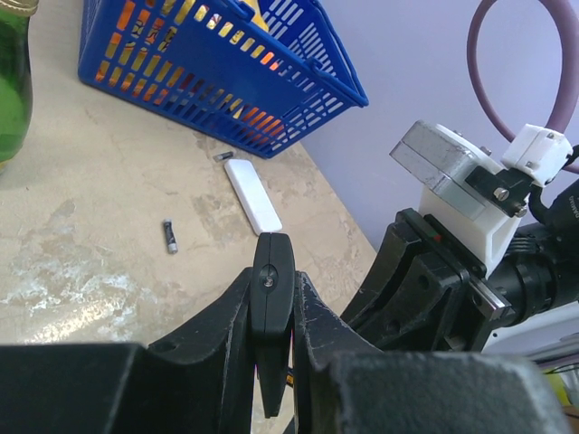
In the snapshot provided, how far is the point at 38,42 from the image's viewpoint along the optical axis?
0.424 m

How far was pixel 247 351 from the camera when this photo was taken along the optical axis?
99mm

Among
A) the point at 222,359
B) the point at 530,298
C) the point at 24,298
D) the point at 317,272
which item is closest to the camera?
the point at 222,359

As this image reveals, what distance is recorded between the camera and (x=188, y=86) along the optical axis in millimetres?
472

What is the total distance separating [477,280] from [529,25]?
2.021 feet

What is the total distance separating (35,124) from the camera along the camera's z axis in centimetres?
36.9

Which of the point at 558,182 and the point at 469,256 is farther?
the point at 558,182

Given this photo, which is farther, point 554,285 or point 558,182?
point 558,182

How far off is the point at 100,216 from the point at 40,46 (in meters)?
0.237

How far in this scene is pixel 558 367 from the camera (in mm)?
672

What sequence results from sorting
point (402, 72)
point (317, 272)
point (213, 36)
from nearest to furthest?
point (213, 36) < point (317, 272) < point (402, 72)

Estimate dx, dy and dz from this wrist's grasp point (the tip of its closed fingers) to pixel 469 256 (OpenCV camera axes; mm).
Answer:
(98, -6, 32)

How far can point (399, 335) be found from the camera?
0.630 ft

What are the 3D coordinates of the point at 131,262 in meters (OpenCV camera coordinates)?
(-0.172, 0.045, 0.369)

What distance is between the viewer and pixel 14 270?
0.292 meters

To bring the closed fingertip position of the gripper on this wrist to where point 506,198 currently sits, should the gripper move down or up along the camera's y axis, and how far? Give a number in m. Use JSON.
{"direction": "up", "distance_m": 0.034}

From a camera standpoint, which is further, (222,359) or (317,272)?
(317,272)

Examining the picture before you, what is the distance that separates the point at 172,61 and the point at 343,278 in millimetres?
443

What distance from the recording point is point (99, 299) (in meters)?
0.328

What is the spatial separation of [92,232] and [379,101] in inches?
23.26

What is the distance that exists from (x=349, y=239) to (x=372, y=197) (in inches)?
4.90

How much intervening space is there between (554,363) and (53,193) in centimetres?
86.5

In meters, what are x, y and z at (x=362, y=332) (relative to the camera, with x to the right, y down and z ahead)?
(0.040, 0.067, 0.208)

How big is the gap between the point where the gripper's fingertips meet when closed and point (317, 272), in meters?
0.455

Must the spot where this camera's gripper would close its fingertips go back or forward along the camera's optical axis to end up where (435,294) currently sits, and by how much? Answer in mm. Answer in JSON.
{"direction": "forward", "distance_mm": 24}

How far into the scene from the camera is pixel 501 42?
1.985 ft

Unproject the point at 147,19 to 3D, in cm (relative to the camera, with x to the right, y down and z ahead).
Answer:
(-16.4, -22.1, 38.5)
